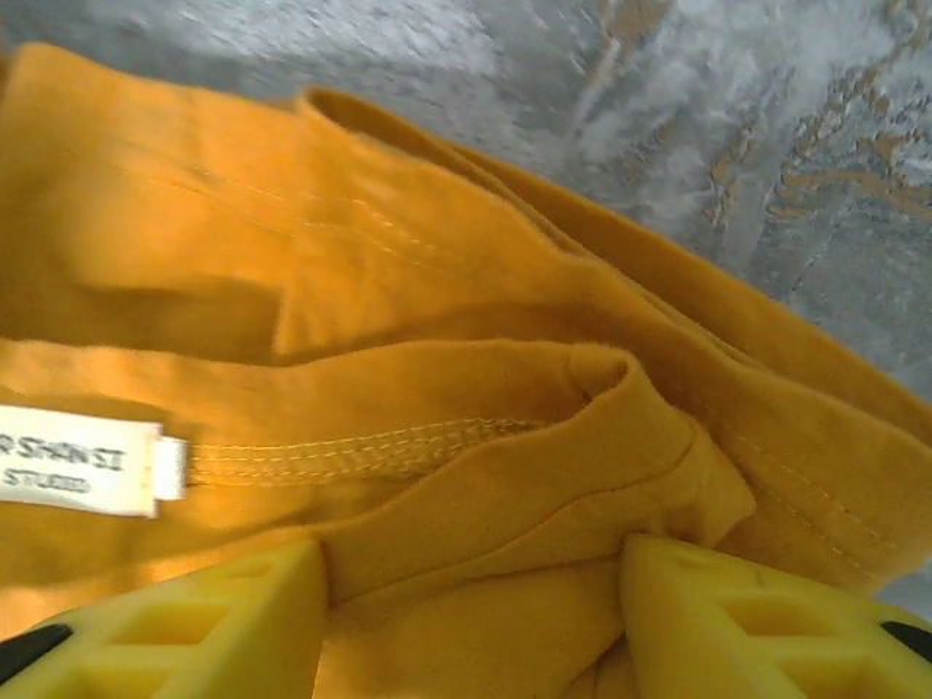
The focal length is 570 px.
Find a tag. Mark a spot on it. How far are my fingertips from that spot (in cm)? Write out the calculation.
Where the fingertips would meet: at (474, 565), depth ≈ 9.3 cm
Tag: at (74, 463), depth ≈ 9.8 cm
Forward = object depth − fingertip depth = 9.8 − 9.3 = 0.5 cm
Right of the fingertips ≈ -7.0 cm
Down from the fingertips ≈ -1.6 cm
Distance = √(forward² + right² + down²) = √(0.5² + (-7.0)² + (-1.6)²) = 7.2 cm
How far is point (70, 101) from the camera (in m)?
0.126
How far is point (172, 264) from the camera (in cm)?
12.1
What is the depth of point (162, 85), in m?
0.123
